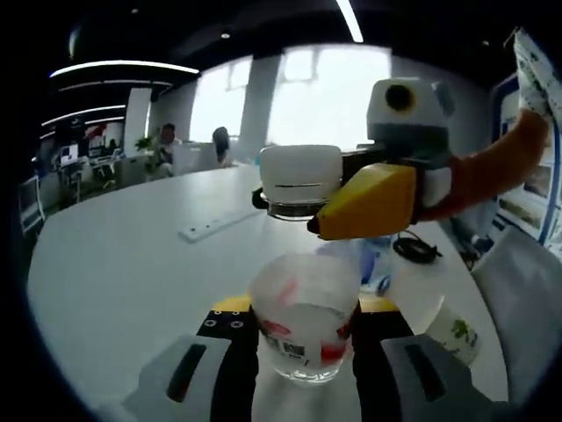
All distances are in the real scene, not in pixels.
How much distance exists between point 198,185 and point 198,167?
945 mm

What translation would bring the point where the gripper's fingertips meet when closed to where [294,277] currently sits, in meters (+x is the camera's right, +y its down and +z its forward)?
(0.001, -0.025, -0.049)

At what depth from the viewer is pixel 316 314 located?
0.073 metres

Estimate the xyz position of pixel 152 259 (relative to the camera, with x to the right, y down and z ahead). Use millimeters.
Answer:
(-240, 70, 229)

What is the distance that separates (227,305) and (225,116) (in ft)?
12.349

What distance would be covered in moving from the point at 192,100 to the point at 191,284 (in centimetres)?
470.0

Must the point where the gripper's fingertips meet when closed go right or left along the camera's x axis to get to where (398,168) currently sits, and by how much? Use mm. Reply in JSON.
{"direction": "right", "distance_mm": 43}

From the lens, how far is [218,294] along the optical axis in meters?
0.207

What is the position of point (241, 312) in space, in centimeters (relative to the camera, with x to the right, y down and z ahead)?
(-3.1, 5.1, 8.7)

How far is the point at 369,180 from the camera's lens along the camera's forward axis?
65mm

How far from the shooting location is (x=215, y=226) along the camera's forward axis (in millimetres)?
374

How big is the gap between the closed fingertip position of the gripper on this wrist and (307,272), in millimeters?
57

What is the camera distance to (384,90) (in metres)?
0.125

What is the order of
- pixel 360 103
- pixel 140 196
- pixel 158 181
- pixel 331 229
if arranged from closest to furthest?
pixel 331 229 → pixel 140 196 → pixel 158 181 → pixel 360 103

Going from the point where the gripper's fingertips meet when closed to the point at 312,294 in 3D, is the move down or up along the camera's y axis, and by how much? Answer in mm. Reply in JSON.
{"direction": "up", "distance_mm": 18}

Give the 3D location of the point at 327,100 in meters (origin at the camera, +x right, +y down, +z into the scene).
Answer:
(0.395, -1.655, 2.273)

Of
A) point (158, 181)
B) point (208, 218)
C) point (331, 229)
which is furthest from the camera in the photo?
point (158, 181)

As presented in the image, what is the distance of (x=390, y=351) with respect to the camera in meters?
0.051

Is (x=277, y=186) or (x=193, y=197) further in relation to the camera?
(x=193, y=197)

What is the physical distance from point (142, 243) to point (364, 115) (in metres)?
2.611

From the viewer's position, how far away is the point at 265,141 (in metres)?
2.820

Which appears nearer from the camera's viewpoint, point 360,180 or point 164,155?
point 360,180

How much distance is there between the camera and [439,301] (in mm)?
224

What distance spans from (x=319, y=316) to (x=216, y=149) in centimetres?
190.8

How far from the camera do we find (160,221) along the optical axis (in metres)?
0.347

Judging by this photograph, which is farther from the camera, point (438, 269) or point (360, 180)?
point (438, 269)

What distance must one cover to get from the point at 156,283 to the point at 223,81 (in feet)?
13.284
